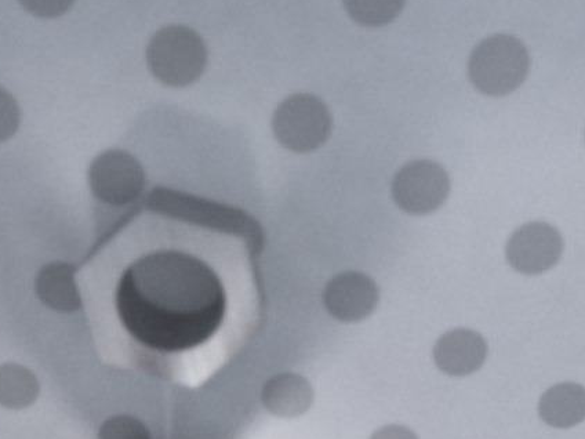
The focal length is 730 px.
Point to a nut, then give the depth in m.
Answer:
(159,329), 0.087 m

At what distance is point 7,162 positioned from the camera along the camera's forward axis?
3.36 inches

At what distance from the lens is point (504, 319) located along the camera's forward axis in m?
0.095

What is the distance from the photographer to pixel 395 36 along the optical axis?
3.26 inches

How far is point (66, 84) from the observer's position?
8.3 centimetres

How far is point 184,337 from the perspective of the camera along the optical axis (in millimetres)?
86
